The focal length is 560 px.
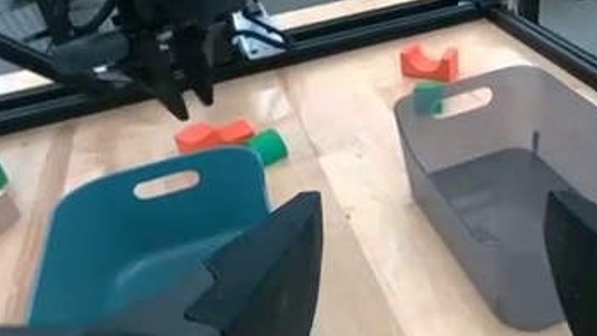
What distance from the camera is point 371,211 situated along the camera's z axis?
0.457 m

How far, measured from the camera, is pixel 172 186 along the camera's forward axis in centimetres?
50.8

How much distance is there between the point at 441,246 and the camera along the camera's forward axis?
41.2 centimetres

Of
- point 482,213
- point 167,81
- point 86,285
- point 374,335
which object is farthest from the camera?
point 167,81

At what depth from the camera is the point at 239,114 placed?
24.29 inches

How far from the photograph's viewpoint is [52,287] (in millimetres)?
354

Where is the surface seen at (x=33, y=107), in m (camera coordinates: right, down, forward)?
(-0.294, -0.071, 0.659)

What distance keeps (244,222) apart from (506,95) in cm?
24.4

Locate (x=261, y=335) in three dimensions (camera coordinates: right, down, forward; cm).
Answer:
(-0.4, 2.1, 7.2)

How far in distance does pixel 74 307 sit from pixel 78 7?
2411mm

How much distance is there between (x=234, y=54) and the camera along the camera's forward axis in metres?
0.689

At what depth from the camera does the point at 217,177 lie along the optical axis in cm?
42.8

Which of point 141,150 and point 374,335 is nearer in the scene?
point 374,335

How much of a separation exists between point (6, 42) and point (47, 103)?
0.081m

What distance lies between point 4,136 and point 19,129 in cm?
1.7

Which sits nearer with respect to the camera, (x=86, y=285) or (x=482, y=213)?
(x=86, y=285)

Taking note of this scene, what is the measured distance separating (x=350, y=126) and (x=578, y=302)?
0.482 m

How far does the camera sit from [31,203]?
54.8 centimetres

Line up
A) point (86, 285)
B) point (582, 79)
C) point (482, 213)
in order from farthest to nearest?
point (582, 79), point (482, 213), point (86, 285)

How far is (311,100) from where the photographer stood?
24.18 inches

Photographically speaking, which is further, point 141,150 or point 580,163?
point 141,150

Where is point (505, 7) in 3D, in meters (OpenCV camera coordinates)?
(0.277, -0.215, 0.690)

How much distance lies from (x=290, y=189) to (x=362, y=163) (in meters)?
0.070
